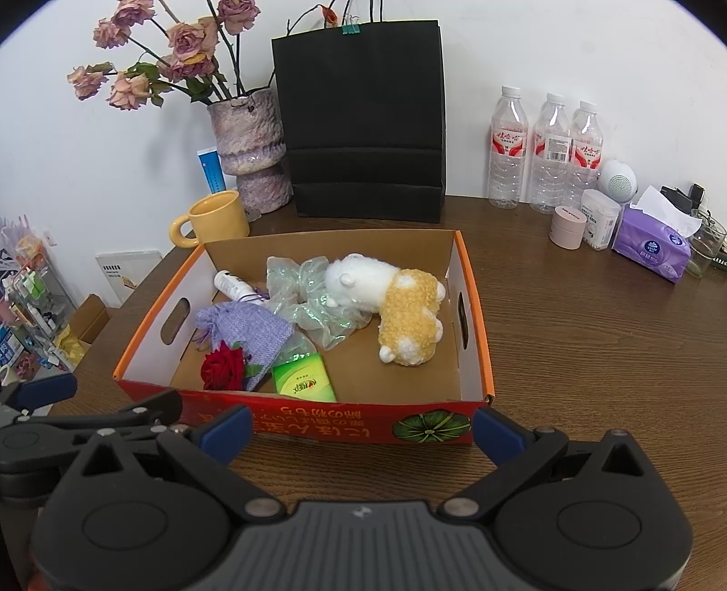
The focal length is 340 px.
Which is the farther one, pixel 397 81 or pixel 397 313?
pixel 397 81

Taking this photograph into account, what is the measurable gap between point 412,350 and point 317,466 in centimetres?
12.9

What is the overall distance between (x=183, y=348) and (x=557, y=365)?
16.55 inches

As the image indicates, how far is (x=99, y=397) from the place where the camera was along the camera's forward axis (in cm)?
33.2

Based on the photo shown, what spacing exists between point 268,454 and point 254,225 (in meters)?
0.451

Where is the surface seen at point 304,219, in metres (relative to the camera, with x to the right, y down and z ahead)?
(-0.104, -0.193, 0.576)

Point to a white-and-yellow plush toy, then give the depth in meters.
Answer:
[395,309], 0.306 meters

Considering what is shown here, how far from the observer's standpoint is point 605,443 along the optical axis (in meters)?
0.069

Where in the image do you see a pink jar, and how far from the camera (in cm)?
(568,227), 42.9 cm

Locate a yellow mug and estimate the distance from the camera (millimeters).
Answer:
(216, 218), 489 millimeters

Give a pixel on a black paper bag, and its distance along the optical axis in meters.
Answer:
(364,123), 0.435 meters

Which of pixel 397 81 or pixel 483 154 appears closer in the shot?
pixel 397 81

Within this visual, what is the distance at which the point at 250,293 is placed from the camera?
1.297 ft

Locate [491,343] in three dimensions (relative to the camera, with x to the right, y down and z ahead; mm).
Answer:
(136, 16, 340)

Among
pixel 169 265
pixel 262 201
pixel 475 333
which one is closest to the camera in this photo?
pixel 475 333

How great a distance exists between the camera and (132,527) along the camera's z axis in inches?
1.55

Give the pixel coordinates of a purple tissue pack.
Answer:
(652,246)

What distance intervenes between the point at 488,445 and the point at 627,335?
1.138ft

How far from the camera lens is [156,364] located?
31.6 centimetres

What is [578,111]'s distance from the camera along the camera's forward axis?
15.80 inches

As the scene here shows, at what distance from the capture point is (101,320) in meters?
1.188

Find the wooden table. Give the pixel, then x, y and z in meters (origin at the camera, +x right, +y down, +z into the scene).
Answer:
(591, 346), at (0.258, 0.020, 0.319)

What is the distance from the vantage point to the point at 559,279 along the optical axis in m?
0.403
